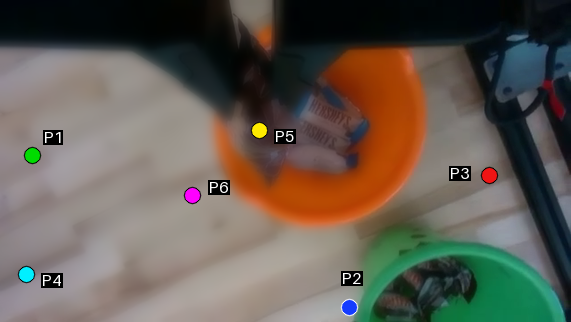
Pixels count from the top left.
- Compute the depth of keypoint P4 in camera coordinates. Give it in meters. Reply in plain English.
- 0.425 metres from the camera.
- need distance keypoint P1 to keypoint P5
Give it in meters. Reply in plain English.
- About 0.461 metres, straight-line.
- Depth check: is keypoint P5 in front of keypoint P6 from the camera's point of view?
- yes
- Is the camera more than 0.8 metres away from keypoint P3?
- no
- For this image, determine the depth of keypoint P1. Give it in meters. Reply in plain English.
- Looks like 0.401 metres.
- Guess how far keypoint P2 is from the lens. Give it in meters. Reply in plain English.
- The camera is 0.387 metres from keypoint P2.
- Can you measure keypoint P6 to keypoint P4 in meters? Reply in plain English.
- About 0.290 metres.
